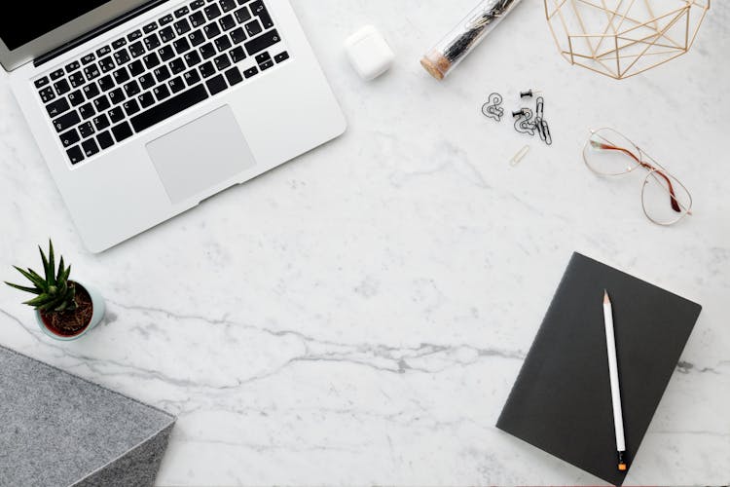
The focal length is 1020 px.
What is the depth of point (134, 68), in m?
1.106
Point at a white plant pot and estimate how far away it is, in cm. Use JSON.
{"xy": [94, 316], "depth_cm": 111.6}
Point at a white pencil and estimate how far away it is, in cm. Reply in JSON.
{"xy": [613, 381], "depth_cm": 110.9}
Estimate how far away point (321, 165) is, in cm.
113.8
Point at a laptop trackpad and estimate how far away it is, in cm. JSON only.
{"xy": [200, 154], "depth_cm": 111.7}
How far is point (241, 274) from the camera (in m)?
1.149
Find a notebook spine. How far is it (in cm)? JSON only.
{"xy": [539, 334], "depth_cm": 112.5}
